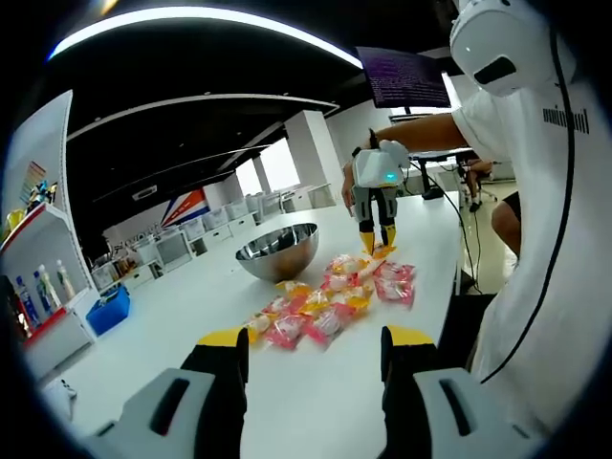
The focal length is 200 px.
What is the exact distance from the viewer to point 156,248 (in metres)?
1.748

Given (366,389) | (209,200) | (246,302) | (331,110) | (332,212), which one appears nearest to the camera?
(366,389)

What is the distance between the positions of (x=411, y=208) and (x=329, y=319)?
0.560 m

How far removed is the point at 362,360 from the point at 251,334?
164mm

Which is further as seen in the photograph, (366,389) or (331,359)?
(331,359)

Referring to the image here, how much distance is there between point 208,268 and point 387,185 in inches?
28.72

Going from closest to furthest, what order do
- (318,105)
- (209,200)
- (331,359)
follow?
1. (331,359)
2. (318,105)
3. (209,200)

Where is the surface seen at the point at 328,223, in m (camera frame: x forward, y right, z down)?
(0.826, 0.061, -0.039)

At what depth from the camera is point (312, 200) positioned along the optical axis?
12.450 ft

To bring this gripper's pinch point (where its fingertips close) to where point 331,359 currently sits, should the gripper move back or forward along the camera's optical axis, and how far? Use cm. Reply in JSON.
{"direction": "forward", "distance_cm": 7.8}

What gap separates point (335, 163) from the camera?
4523mm

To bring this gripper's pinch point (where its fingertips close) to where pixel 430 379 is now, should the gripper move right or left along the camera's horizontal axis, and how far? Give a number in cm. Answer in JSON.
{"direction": "right", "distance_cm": 4.6}

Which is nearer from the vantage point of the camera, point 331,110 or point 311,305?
point 311,305

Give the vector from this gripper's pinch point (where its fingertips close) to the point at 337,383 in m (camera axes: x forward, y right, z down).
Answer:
(0.042, 0.027, 0.107)

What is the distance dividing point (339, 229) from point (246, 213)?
7.699 ft

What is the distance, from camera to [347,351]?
207mm

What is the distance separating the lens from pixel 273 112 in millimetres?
3765

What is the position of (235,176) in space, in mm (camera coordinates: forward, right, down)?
(5825, -2444, -1768)

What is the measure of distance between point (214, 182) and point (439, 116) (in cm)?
660.2

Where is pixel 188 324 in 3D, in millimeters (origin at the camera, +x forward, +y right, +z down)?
(351, -277, 203)

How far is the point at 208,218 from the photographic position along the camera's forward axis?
7.660ft

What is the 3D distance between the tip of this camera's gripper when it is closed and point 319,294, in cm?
19.7

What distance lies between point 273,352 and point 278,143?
552.8cm

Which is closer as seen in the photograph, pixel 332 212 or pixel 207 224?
pixel 332 212

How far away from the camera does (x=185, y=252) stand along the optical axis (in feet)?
6.772

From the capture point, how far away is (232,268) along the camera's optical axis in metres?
0.640

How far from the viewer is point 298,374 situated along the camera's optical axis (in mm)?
192
